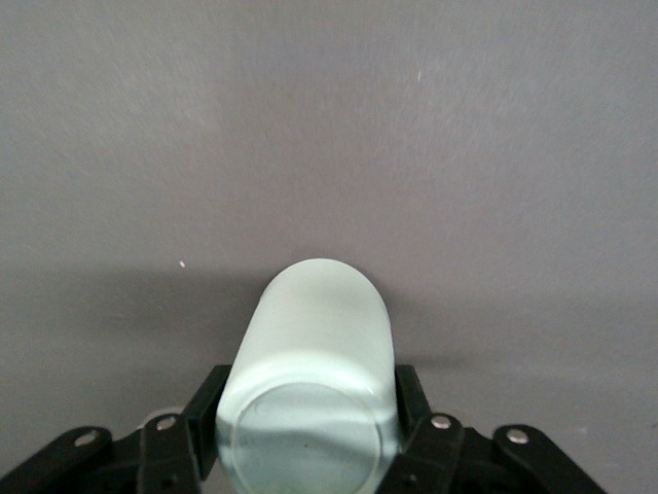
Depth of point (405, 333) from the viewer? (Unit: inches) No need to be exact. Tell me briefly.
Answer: 8 inches or so.
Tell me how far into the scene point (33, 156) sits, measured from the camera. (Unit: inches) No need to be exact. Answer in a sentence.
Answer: I'd say 8 inches.
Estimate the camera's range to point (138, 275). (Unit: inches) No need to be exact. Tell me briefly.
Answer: About 8 inches from the camera.
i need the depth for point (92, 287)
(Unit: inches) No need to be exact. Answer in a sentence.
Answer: Point (92, 287) sits about 8 inches away.
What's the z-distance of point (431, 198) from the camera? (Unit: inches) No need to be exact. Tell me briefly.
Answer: Approximately 8 inches.
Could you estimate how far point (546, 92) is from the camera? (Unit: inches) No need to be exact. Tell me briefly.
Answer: 8 inches.
